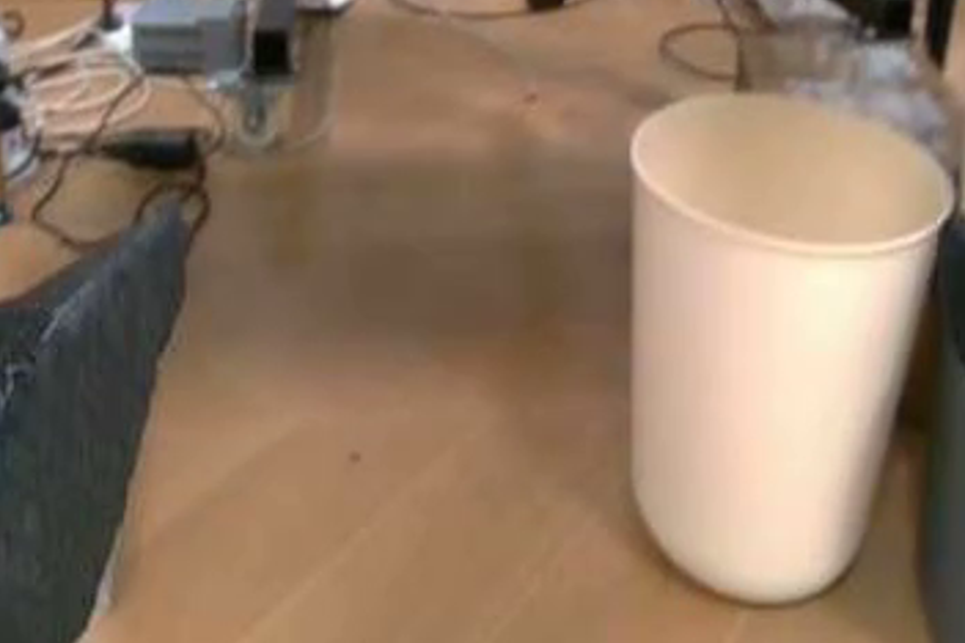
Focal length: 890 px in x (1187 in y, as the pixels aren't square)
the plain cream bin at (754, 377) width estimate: 19 centimeters.
